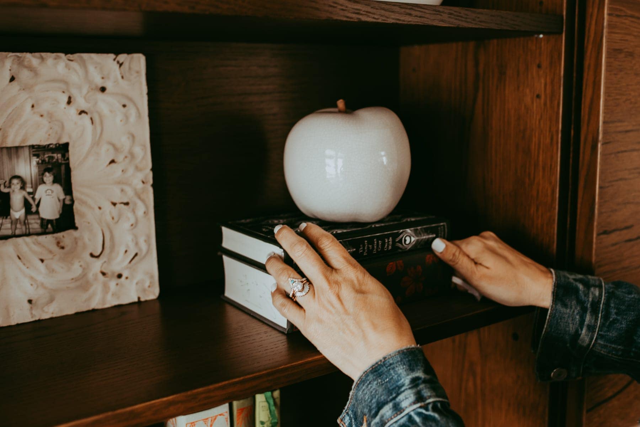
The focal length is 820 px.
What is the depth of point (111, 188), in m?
0.837
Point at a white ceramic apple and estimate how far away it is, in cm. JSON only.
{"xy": [347, 164], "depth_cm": 80.6}
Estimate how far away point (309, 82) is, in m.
0.970
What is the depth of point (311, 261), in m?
0.733
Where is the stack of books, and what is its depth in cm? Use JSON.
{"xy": [362, 241], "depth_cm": 80.1}
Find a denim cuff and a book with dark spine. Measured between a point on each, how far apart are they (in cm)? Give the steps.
Denim cuff: pixel (569, 326), depth ≈ 85.6 cm
Book with dark spine: pixel (347, 233), depth ≈ 79.6 cm
Gap in the image plane ≈ 25.2 cm
Depth gap = 85.6 - 79.6 = 6.0 cm
Straight-line distance = √(gap in the image plane² + depth gap²) = √(25.2² + 6.0²) = 25.9 cm
